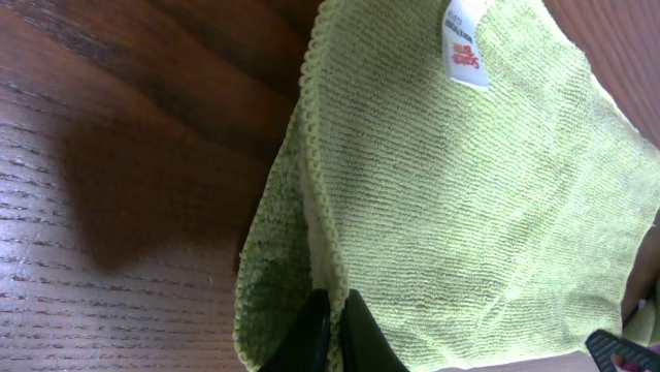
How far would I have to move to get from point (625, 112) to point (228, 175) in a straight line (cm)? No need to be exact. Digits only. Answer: 25
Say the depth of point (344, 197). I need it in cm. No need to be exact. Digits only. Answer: 10
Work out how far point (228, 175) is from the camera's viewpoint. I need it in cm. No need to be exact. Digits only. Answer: 9
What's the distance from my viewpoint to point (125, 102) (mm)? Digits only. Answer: 75
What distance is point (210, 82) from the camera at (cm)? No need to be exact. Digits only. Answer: 8
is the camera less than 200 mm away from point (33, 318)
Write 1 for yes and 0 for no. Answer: 1
